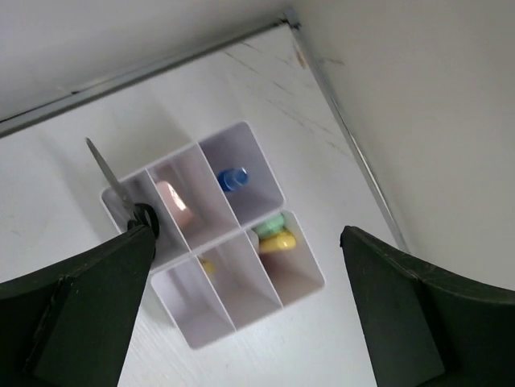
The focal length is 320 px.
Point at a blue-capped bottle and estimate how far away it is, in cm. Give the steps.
Position in the image: (233, 179)
Edge pixels: (229, 169), (237, 190)
Apparent size = √((237 - 229)² + (190 - 169)²) = 22 px
Real size ≈ 2.2 cm
Depth = focal length × real size / apparent size = 320 × 2.2 / 22 = 32.0 cm
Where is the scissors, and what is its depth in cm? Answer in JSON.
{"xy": [142, 213], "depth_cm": 33.6}
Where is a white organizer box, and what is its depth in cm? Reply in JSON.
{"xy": [197, 300], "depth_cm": 39.4}
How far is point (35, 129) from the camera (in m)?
0.34
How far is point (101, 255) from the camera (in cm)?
10.3
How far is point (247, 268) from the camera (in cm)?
35.8
